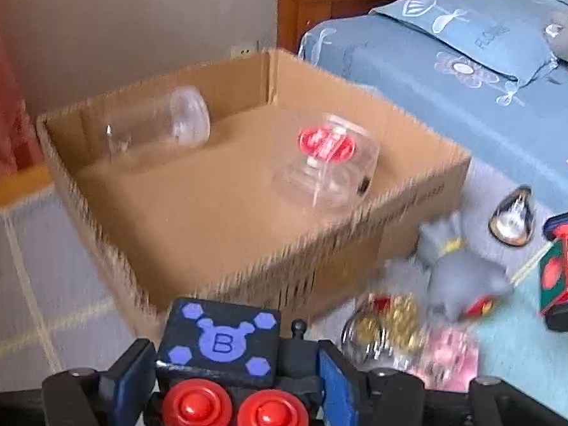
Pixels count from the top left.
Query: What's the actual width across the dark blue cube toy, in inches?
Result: 1.3 inches.
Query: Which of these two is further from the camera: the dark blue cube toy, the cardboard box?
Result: The cardboard box.
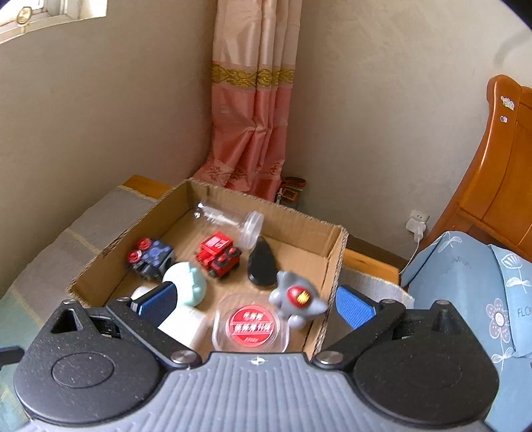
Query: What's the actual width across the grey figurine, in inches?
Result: 1.5 inches.
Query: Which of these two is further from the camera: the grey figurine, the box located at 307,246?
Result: The box.
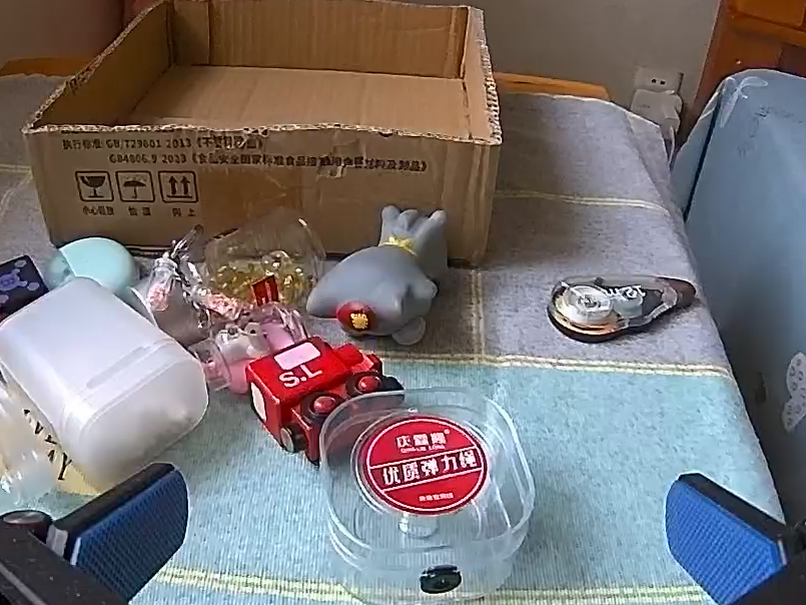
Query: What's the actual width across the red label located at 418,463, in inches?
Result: 1.8 inches.
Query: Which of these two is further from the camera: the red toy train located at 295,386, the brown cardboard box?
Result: The brown cardboard box.
